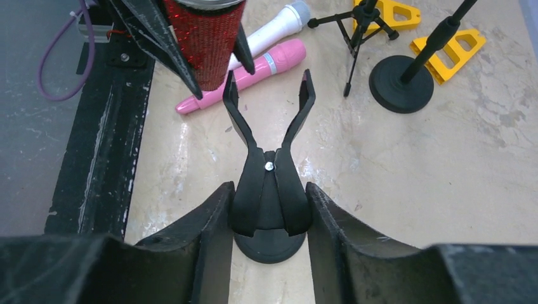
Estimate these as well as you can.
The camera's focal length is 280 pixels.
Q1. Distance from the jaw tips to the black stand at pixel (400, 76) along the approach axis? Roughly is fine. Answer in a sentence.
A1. For the fingertips to be even with the black stand at pixel (400, 76), the arm must advance 34 centimetres.

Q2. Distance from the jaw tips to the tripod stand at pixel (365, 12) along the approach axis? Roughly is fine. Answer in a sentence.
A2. For the fingertips to be even with the tripod stand at pixel (365, 12), the arm must advance 35 centimetres.

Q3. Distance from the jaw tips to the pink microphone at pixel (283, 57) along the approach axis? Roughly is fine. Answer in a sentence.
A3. For the fingertips to be even with the pink microphone at pixel (283, 57), the arm must advance 34 centimetres.

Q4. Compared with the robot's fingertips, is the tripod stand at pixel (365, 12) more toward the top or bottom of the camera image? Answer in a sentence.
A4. The tripod stand at pixel (365, 12) is closer to the top edge than the robot's fingertips.

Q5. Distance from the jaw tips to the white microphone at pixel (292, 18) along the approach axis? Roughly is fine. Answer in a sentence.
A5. For the fingertips to be even with the white microphone at pixel (292, 18), the arm must advance 41 centimetres.

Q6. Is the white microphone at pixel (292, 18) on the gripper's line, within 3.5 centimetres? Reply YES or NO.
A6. NO

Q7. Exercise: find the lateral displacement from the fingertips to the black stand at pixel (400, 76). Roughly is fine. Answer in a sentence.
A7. The side-to-side move that centers the gripper on the black stand at pixel (400, 76) is 22 centimetres to the right.

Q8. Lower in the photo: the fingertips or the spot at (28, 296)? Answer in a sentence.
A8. The spot at (28, 296) is lower in the photo.

